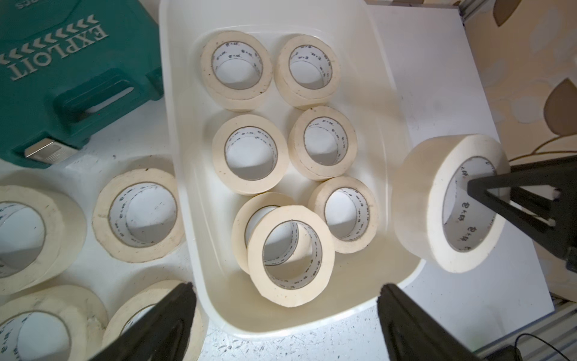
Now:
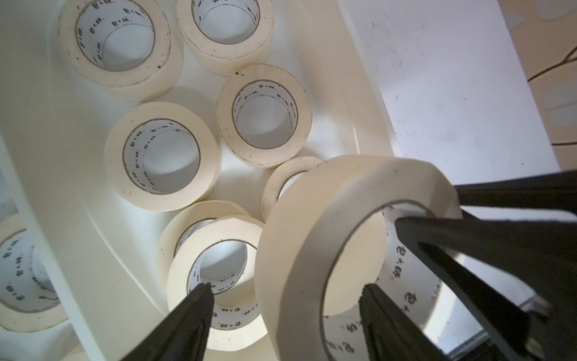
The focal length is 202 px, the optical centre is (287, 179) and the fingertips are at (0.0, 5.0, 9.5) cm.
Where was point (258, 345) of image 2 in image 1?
[305, 307]
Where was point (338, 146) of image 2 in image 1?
[370, 176]
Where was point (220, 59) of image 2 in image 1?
[301, 97]
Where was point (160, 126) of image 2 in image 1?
[249, 132]
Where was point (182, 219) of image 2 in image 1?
[258, 201]
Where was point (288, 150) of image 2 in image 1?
[338, 169]
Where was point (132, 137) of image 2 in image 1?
[233, 135]
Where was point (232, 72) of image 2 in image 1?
[308, 107]
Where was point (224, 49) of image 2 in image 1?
[305, 91]
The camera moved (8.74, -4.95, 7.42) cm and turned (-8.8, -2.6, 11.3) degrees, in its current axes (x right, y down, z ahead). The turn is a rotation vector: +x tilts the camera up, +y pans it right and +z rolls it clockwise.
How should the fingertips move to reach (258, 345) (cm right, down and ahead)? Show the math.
Same point in image 1: (305, 307)
Lens distortion: small
Corrected for the turn = (305, 307) rotated by (8.8, 2.6, -11.3) degrees = (333, 262)
Shift in y = 262 - 345 = -83 px
Pixels from centre = 262 - 179 = 83 px
Depth = (focal length × move down - pixels from centre × move ahead) / shift = (202 × (-4.95) - 83 × 7.42) / (-83) = (-999.9 - 615.86) / (-83) = -1615.76 / (-83) = 19.5 cm
Right of the camera ≈ -2.8 cm
Down from the camera ≈ 15.0 cm
Offset = (right, down, depth) - fingertips = (-2.8, 15.0, 19.5) - (0.0, 5.0, 9.5) = (-2.8, 10.0, 10.0) cm
If I closed now, would that point be between the fingertips? no
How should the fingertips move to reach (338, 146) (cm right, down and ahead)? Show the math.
Same point in image 1: (370, 176)
Lens distortion: small
Corrected for the turn = (370, 176) rotated by (8.8, 2.6, -11.3) degrees = (377, 127)
Shift in x = 377 - 338 = 39 px
Pixels from centre = 377 - 287 = 90 px
Depth = (focal length × move right - pixels from centre × move ahead) / shift = (202 × 8.74 - 90 × 7.42) / 39 = (1765.48 - 667.8) / 39 = 1097.68 / 39 = 28.1 cm
Right of the camera ≈ 7.2 cm
Down from the camera ≈ -4.3 cm
Offset = (right, down, depth) - fingertips = (7.2, -4.3, 28.1) - (0.0, 5.0, 9.5) = (7.2, -9.3, 18.6) cm
If I closed now, would that point be between the fingertips? no
